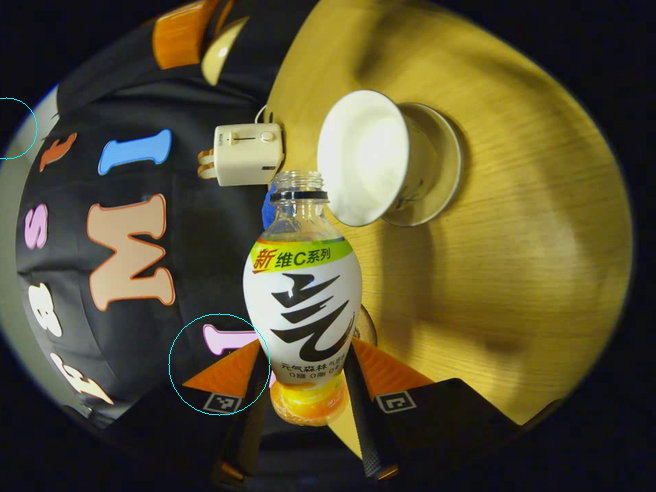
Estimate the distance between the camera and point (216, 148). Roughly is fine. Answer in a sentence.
It's roughly 35 cm from the lens.
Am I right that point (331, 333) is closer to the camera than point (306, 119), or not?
yes
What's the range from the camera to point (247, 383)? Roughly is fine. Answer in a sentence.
It's 7 cm away.
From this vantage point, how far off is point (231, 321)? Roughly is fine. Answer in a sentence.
The camera is 54 cm from point (231, 321).
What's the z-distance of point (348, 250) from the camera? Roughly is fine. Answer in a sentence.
I'd say 9 cm.
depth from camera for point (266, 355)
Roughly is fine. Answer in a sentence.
It's about 10 cm away.
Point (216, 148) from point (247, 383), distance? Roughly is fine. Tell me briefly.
Close to 44 cm.
